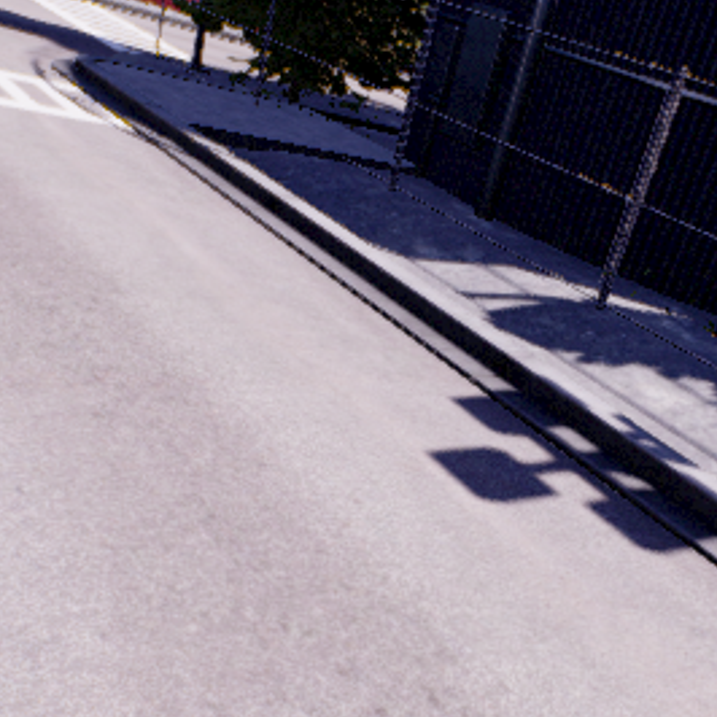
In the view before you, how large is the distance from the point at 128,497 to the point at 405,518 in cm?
165

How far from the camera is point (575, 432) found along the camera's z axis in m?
7.41

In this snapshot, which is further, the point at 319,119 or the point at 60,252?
the point at 319,119

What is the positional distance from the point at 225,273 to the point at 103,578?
17.5 feet

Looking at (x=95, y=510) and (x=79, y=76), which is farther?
(x=79, y=76)

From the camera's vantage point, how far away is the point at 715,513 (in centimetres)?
628

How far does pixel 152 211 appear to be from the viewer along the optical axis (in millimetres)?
10867

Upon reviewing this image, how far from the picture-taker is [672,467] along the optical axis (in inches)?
262

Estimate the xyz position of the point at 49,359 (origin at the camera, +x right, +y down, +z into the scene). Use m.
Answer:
(-2.09, 0.07, 6.58)

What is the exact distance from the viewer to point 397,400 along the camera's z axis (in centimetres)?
735

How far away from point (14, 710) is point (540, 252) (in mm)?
12012

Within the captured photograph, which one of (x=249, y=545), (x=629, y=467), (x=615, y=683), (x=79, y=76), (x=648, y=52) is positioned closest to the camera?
(x=615, y=683)

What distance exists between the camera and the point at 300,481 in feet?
18.8

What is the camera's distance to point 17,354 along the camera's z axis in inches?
257

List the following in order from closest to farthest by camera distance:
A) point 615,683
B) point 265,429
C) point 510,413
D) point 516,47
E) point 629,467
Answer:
point 615,683 < point 265,429 < point 629,467 < point 510,413 < point 516,47

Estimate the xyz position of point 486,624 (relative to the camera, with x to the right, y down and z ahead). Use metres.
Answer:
(0.72, 1.50, 4.64)

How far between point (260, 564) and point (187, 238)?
607 cm

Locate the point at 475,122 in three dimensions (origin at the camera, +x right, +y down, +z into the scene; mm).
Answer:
(2219, -4151, 16030)

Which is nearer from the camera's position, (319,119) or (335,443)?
(335,443)

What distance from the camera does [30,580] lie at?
4.30m

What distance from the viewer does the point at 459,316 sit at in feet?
29.7

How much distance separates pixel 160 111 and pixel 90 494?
11547 millimetres

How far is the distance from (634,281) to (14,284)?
382 inches
